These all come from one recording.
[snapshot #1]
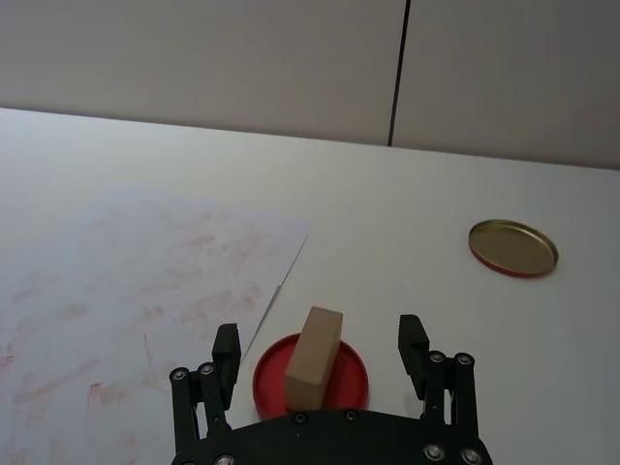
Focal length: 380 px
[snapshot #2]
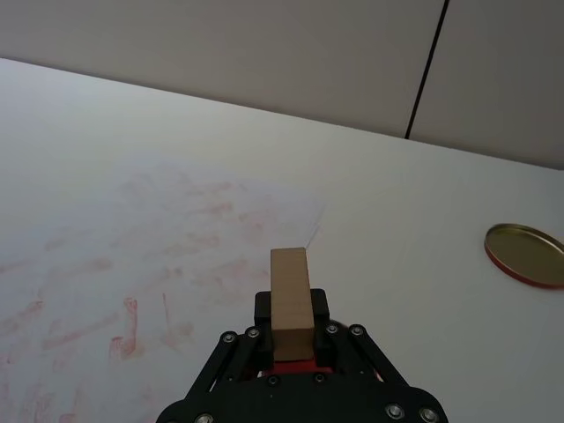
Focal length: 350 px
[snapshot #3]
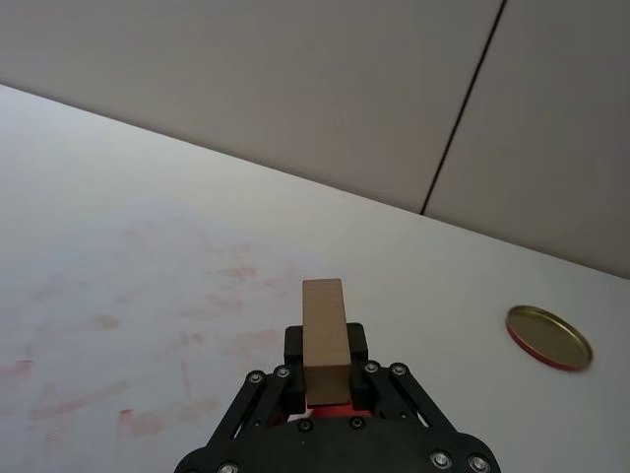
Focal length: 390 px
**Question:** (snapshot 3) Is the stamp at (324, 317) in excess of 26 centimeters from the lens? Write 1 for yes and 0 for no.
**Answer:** 0

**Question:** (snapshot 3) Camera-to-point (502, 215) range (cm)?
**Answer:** about 44.3 centimeters

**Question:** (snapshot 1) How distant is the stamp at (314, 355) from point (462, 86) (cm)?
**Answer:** about 33.9 centimeters

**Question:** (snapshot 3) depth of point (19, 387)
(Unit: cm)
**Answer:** about 19.2 centimeters

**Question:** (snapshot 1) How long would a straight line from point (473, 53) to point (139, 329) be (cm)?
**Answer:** about 38.4 centimeters

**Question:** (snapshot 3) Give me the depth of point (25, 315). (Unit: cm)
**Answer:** about 22.8 centimeters

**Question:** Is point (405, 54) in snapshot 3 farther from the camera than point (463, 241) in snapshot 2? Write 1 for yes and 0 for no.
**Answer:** 1

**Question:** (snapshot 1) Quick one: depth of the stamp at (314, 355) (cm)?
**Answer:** about 17.9 centimeters

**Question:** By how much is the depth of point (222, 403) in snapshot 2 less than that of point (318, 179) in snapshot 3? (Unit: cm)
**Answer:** 38.0 centimeters

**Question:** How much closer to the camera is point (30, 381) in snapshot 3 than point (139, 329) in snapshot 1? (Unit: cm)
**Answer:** 5.0 centimeters

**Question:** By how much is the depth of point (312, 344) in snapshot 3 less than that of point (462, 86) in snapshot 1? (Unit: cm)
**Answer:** 24.0 centimeters

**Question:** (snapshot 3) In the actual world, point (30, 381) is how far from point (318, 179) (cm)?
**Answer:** about 35.4 centimeters

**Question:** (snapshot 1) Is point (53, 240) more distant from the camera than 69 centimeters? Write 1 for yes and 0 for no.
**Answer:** 0

